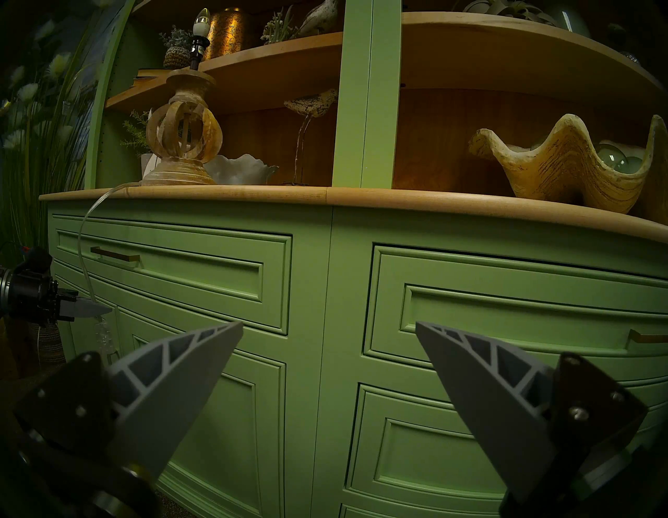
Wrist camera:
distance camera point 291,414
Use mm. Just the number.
355

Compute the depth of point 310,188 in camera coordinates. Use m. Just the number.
0.284

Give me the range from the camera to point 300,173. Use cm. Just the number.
75.1

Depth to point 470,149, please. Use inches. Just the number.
19.8

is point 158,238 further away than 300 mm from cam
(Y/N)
Y

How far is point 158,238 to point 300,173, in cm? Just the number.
45.8

